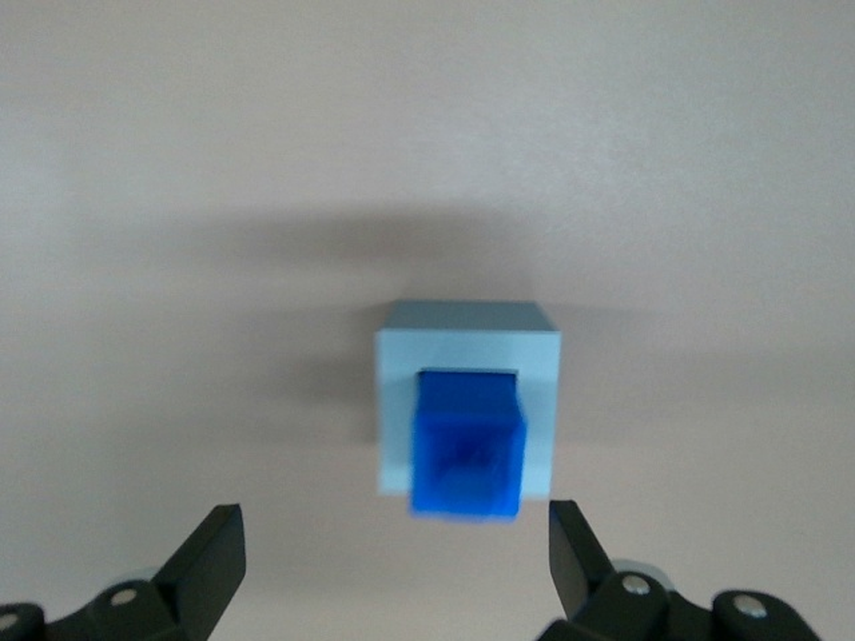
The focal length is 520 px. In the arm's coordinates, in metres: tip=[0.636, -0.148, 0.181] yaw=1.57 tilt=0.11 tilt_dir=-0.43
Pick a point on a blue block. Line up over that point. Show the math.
Blue block: at (470, 423)
Where the gripper would land: (416, 418)
Gap right in the image ≈ 0.022 m
Gap up in the image ≈ -0.001 m
Image right, in the arm's axes = (cos(yaw), sin(yaw)) = (cos(1.57), sin(1.57)) = (0.001, 1.000)
Image up, in the arm's axes = (-sin(yaw), cos(yaw)) = (-1.000, 0.001)
Move = gap right * image right + gap up * image up = 0.022 * (0.001, 1.000) + (-0.001) * (-1.000, 0.001) = (0.001, 0.022) m
Goal = tip + move = (0.636, -0.148) + (0.001, 0.022) = (0.637, -0.126) m
Distance to move = sqrt(0.001^2 + 0.022^2) = 0.022 m
Lined up to begin with (within 0.02 m)? 0.022 >= 0.02, so no
